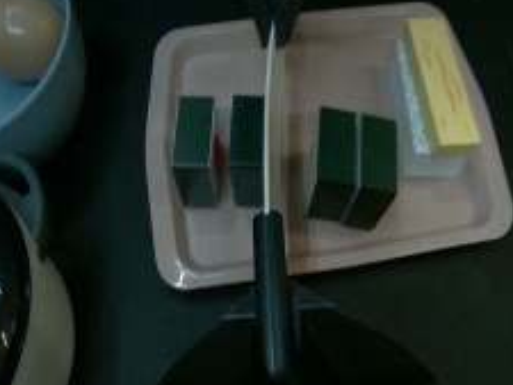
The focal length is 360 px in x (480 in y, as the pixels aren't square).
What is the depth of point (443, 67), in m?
0.223
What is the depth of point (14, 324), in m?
0.140
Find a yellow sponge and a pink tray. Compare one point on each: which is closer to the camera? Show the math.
Yellow sponge: pixel (450, 121), depth ≈ 20.9 cm
Pink tray: pixel (334, 58), depth ≈ 26.3 cm
Compare the depths: 20.9 < 26.3
Answer: yellow sponge
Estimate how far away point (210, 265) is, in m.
0.213
